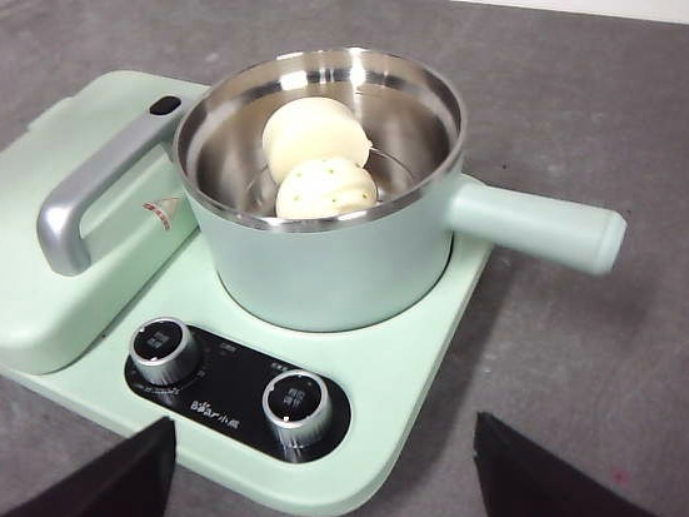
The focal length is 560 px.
The true width of the straight side handle at (537, 224) is 1 inch.
Lengthwise, the straight side handle at (537, 224) comes in at around 3 inches.
Looking through the camera, the straight side handle at (537, 224) is about 11 inches away.
Seen from the camera, the smooth bun at (310, 129) lies at a depth of 13 inches.
In this image, the depth of the small steamer at (336, 258) is roughly 11 inches.
